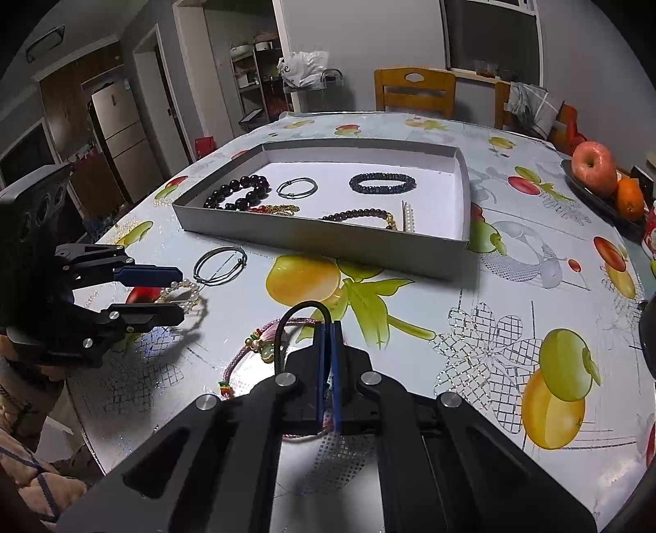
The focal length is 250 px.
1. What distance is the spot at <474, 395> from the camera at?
0.104 metres
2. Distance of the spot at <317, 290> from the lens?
0.174 metres
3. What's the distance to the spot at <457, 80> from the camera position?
0.863 metres
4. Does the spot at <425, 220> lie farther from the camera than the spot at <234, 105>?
no
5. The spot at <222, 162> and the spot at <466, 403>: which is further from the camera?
the spot at <222, 162>
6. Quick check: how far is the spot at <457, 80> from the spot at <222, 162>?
1.205 metres
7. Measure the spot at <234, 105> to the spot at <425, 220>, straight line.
2.739 metres
